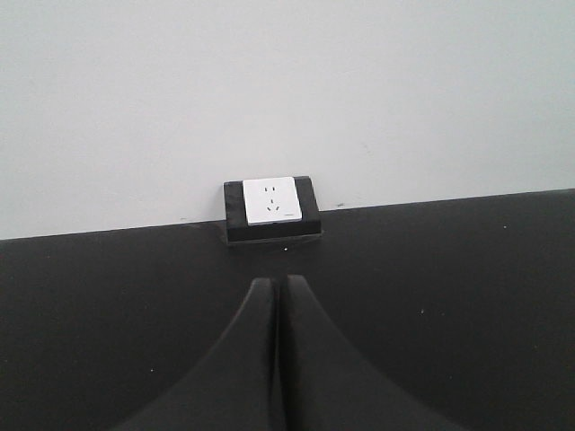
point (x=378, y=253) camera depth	620 mm
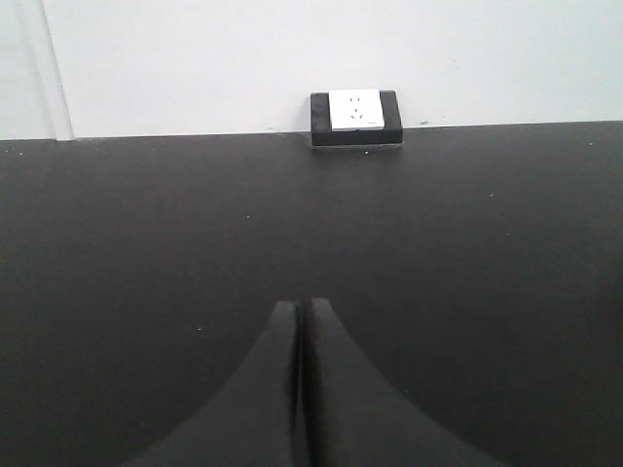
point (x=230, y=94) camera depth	823 mm
